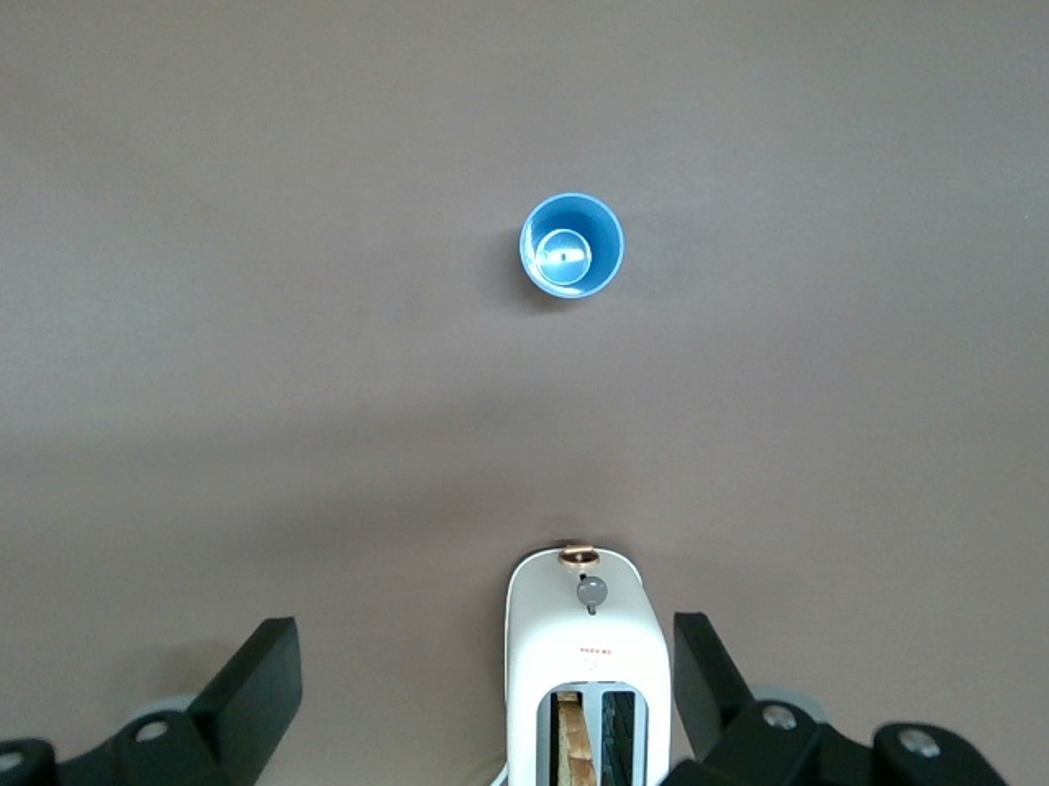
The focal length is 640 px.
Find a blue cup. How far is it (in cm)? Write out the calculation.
Pixel: (569, 236)
Opposite edges: (520, 245), (623, 245)
Size in the image = 623 - 520 = 103 px
Real size ≈ 8.6 cm
Depth = focal length * real size / size in the image = 640 * 8.6 / 103 = 53.4 cm
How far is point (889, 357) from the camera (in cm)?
62.7
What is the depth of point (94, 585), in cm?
65.7
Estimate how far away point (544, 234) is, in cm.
56.4
